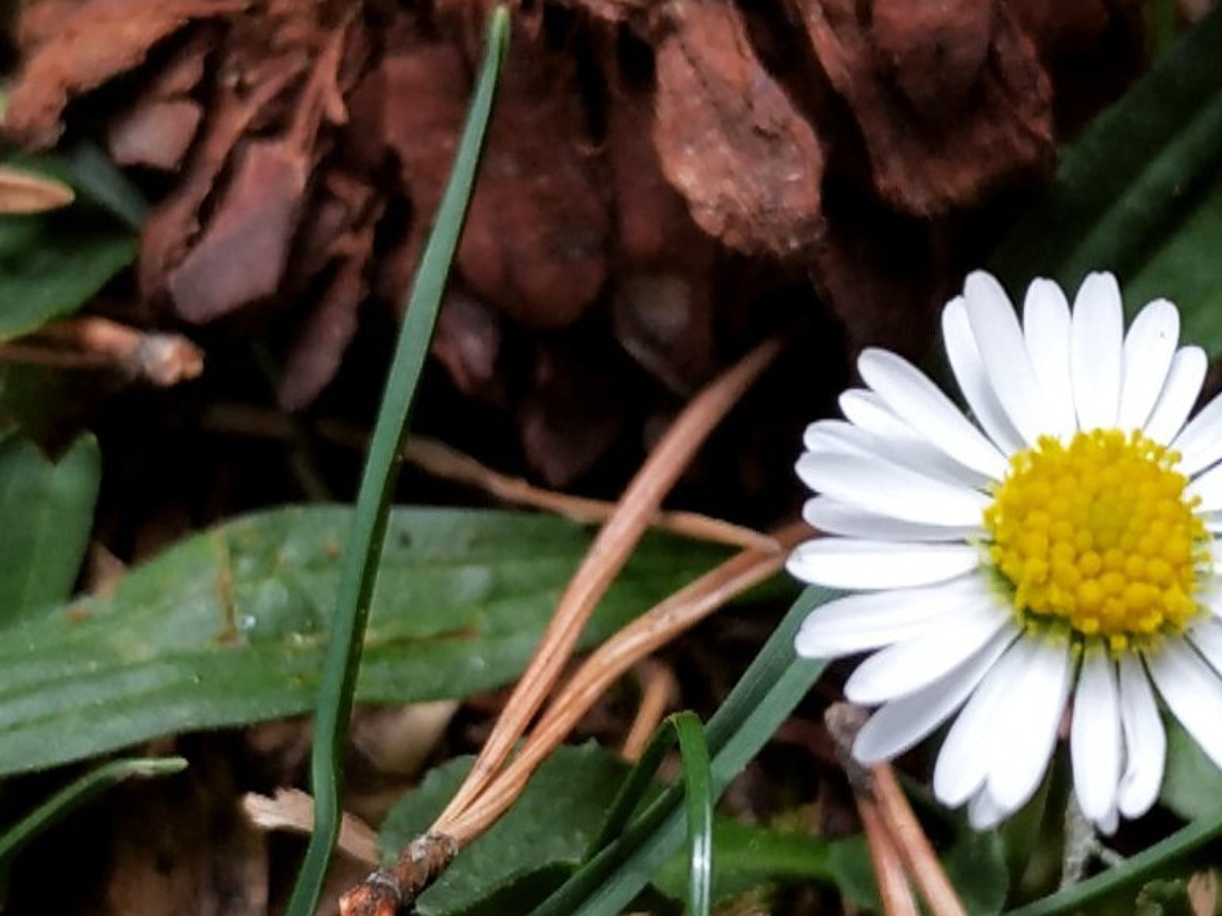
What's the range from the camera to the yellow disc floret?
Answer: 0.090 m
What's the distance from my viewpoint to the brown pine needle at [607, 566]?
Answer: 0.107 m
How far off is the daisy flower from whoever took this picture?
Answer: 0.090 m
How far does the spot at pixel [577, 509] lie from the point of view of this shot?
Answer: 0.111 m
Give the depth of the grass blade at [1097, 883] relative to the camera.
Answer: 0.096 m
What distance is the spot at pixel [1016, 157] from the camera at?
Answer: 0.104 m
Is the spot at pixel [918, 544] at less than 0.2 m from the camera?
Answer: Yes
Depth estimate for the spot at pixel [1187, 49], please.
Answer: 0.109 m
